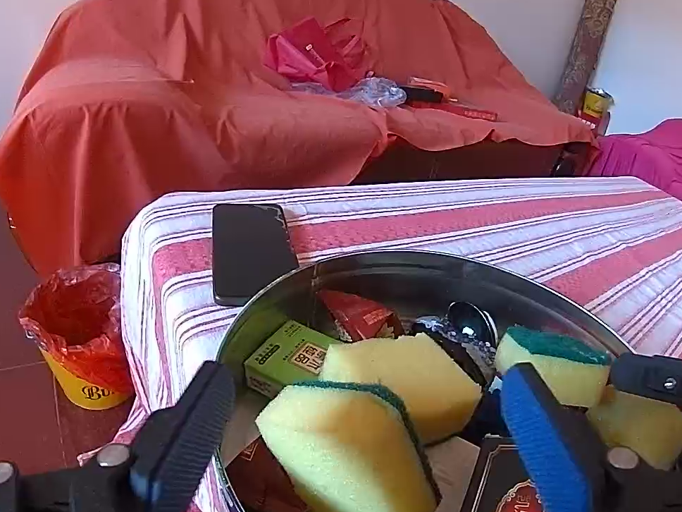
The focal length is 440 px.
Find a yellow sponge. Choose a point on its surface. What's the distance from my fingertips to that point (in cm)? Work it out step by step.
Where the fingertips would meet: pixel (364, 365), depth ≈ 13.1 cm
Yellow sponge: pixel (437, 391), depth ≈ 20.0 cm
Ahead = object depth − fingertip depth = 20.0 − 13.1 = 6.9 cm
Right of the fingertips ≈ 3.5 cm
Down from the fingertips ≈ 3.2 cm
Distance = √(ahead² + right² + down²) = √(6.9² + 3.5² + 3.2²) = 8.4 cm
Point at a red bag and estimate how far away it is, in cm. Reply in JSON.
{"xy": [292, 50], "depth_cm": 123.6}
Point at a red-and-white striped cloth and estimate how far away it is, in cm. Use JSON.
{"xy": [679, 286], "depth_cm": 51.7}
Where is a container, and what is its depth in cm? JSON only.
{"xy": [409, 283], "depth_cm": 30.8}
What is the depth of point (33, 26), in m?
1.132
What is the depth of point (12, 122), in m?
0.607
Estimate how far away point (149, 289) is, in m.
0.373
